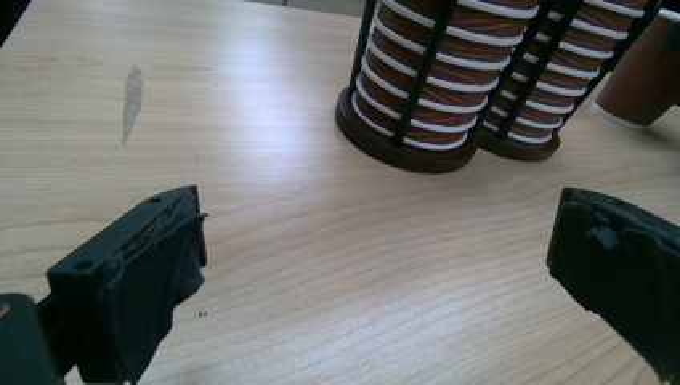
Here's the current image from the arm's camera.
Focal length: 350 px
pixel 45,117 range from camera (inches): 7.4
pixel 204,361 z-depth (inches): 4.6
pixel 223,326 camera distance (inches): 5.0
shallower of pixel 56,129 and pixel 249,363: pixel 249,363
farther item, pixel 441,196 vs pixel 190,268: pixel 441,196
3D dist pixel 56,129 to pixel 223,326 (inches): 5.8
